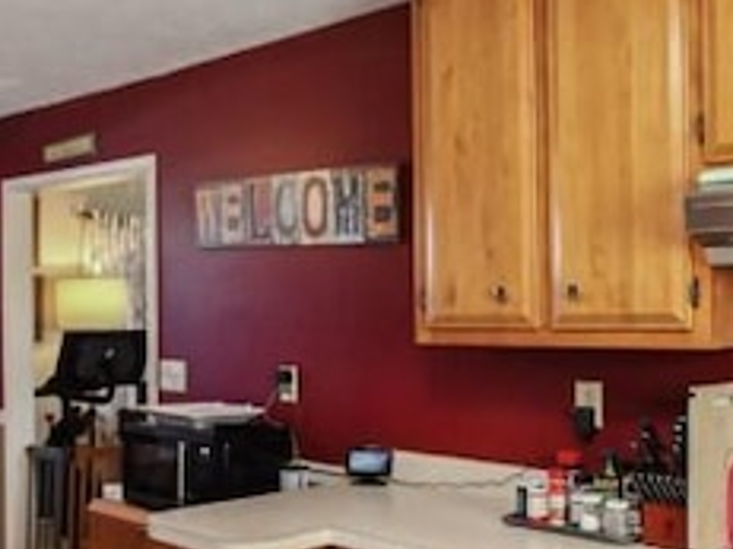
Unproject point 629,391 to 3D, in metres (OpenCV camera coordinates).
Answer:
(0.68, 0.30, 2.65)

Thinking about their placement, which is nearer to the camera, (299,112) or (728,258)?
(728,258)

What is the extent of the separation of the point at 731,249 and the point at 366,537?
1.04 m

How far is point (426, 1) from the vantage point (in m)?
2.72

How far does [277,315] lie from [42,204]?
93.5 inches

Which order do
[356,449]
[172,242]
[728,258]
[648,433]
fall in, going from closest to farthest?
[728,258], [648,433], [356,449], [172,242]

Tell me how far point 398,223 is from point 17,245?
2.68 meters

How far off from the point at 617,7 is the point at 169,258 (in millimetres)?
2383

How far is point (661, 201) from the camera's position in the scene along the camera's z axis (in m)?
2.23

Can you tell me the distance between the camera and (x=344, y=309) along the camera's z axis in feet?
11.3

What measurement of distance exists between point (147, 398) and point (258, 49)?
1544mm

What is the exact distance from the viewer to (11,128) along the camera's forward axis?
17.0 ft

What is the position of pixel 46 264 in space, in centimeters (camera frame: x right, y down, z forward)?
(-165, -4, 537)

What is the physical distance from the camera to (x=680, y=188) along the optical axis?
221cm

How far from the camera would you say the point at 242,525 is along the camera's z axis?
98.1 inches

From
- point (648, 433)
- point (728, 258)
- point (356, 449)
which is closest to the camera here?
point (728, 258)

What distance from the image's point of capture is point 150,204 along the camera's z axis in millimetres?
4288

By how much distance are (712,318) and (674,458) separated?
473 mm

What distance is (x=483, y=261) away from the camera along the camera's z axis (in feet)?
8.44

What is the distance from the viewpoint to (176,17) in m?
3.43

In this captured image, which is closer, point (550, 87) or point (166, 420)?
point (550, 87)

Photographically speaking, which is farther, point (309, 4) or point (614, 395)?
point (309, 4)

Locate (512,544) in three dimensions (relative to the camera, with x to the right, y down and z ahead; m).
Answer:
(0.33, 0.60, 2.28)
